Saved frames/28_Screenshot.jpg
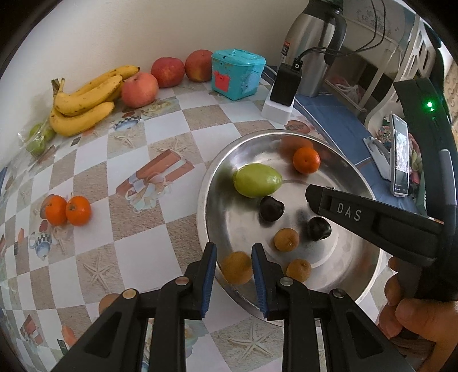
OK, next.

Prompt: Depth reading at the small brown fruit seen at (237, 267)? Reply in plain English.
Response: Measured from the camera, the small brown fruit seen at (237, 267) is 12.2 cm away.

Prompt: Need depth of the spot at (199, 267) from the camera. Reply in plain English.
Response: The camera depth at the spot at (199, 267) is 8.7 cm.

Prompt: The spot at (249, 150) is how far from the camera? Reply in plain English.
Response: The spot at (249, 150) is at a depth of 20.8 cm.

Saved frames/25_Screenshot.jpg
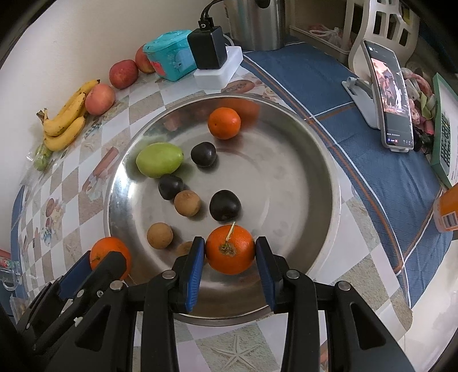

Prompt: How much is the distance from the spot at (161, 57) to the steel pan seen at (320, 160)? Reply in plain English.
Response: Taking depth into account, the spot at (161, 57) and the steel pan seen at (320, 160) are 28.8 cm apart.

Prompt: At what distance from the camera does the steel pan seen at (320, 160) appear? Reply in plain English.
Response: From the viewpoint of this photo, the steel pan seen at (320, 160) is 14.2 cm away.

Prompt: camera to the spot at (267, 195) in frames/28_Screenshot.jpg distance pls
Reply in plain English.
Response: The estimated depth of the spot at (267, 195) in frames/28_Screenshot.jpg from the camera is 18.9 cm.

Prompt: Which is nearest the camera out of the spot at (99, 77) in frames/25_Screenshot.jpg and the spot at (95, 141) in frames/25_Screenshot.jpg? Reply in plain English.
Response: Of the two, the spot at (99, 77) in frames/25_Screenshot.jpg and the spot at (95, 141) in frames/25_Screenshot.jpg, the one nearest the camera is the spot at (95, 141) in frames/25_Screenshot.jpg.

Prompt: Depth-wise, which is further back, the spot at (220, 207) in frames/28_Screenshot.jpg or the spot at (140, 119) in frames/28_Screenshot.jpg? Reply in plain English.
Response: Looking at the spot at (220, 207) in frames/28_Screenshot.jpg and the spot at (140, 119) in frames/28_Screenshot.jpg, the one further back is the spot at (140, 119) in frames/28_Screenshot.jpg.

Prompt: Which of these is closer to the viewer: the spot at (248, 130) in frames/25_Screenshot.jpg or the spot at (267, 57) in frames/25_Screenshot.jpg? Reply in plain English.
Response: Between the spot at (248, 130) in frames/25_Screenshot.jpg and the spot at (267, 57) in frames/25_Screenshot.jpg, the one more in the foreground is the spot at (248, 130) in frames/25_Screenshot.jpg.

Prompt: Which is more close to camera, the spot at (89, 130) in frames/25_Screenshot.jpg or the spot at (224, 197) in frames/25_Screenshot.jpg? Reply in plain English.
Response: Of the spot at (89, 130) in frames/25_Screenshot.jpg and the spot at (224, 197) in frames/25_Screenshot.jpg, the one in front from the camera's view is the spot at (224, 197) in frames/25_Screenshot.jpg.

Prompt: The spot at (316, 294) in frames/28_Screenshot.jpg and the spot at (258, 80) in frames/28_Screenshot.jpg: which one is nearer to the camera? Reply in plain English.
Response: Of the spot at (316, 294) in frames/28_Screenshot.jpg and the spot at (258, 80) in frames/28_Screenshot.jpg, the camera is closer to the spot at (316, 294) in frames/28_Screenshot.jpg.

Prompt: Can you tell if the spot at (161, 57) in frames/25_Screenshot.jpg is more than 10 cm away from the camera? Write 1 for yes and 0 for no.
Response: 1

